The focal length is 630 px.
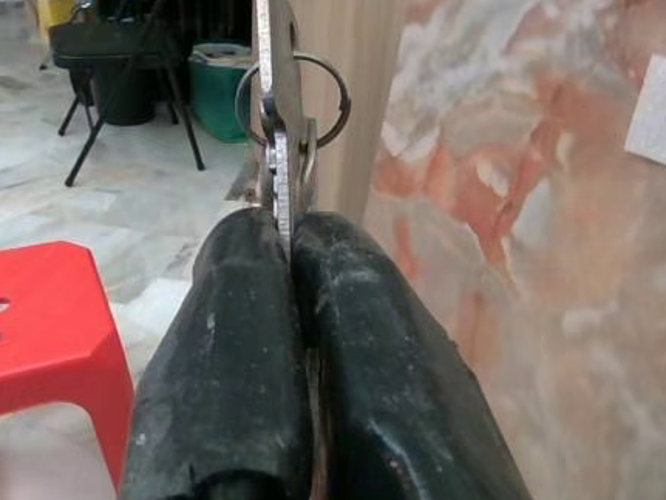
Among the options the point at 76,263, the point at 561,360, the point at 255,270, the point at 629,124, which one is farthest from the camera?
the point at 76,263

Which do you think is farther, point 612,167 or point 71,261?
point 71,261

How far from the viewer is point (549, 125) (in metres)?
0.296

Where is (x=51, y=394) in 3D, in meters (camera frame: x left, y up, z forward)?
(0.317, -0.163, 0.661)

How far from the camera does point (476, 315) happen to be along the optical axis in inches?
14.02

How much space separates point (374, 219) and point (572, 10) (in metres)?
0.199

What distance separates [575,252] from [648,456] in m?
0.090

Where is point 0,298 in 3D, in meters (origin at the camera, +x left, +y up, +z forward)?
(0.411, -0.061, 0.722)

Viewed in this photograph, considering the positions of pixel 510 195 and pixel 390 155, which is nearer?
pixel 510 195

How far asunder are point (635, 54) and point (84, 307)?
64.7 cm

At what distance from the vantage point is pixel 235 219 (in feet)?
0.281

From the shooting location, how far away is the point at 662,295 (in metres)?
0.256

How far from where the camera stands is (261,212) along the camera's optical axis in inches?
3.51

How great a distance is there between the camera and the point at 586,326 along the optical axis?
11.40 inches

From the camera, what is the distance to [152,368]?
6.3 cm

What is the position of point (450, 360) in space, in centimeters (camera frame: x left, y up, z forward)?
(-1.2, -1.1, 6.5)

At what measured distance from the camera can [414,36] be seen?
0.378m

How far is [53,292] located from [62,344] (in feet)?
0.321

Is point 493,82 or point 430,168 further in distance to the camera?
point 430,168

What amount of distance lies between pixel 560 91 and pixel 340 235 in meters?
0.239

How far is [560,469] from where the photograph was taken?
0.313 meters

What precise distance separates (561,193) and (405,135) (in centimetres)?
12.8

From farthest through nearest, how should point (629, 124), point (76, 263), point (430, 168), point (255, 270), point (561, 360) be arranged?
point (76, 263)
point (430, 168)
point (561, 360)
point (629, 124)
point (255, 270)
